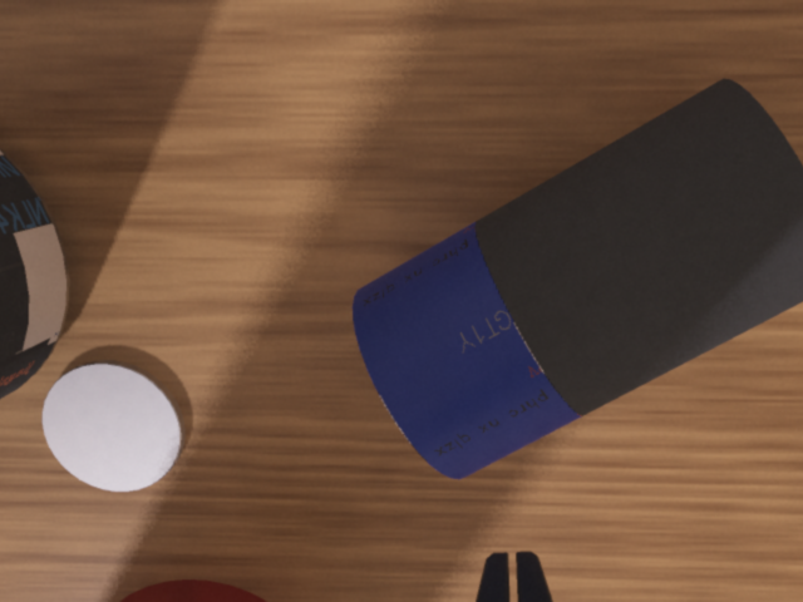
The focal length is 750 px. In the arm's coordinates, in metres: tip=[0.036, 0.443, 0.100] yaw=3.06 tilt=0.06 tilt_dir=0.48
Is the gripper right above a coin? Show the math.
Coin: pixel (113, 425)
Where the gripper would land: (518, 424)
Error right in the picture: about -0.072 m
Error up in the picture: about 0.002 m
Picture right, in the arm's axes = (cos(yaw), sin(yaw)) = (cos(3.06), sin(3.06)) = (-0.997, 0.082)
Picture up, in the arm's axes = (-sin(yaw), cos(yaw)) = (-0.082, -0.997)
Move = error right * picture right + error up * picture up = -0.072 * (-0.997, 0.082) + 0.002 * (-0.082, -0.997) = (0.072, -0.008) m
Target = tip + move = (0.036, 0.443) + (0.072, -0.008) = (0.108, 0.435) m
Length of the move = sqrt(0.072^2 + (-0.008)^2) = 0.072 m
Lined up (within 0.02 m)? 0.072 >= 0.02, so no
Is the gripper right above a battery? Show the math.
Battery: pixel (596, 281)
Where the gripper would land: (518, 424)
Error right in the picture: about 0.011 m
Error up in the picture: about 0.034 m
Picture right, in the arm's axes = (cos(yaw), sin(yaw)) = (cos(3.06), sin(3.06)) = (-0.997, 0.082)
Picture up, in the arm's axes = (-sin(yaw), cos(yaw)) = (-0.082, -0.997)
Move = error right * picture right + error up * picture up = 0.011 * (-0.997, 0.082) + 0.034 * (-0.082, -0.997) = (-0.014, -0.033) m
Target = tip + move = (0.036, 0.443) + (-0.014, -0.033) = (0.022, 0.410) m
Length of the move = sqrt((-0.014)^2 + (-0.033)^2) = 0.036 m
Lined up (within 0.02 m)? 0.036 >= 0.02, so no
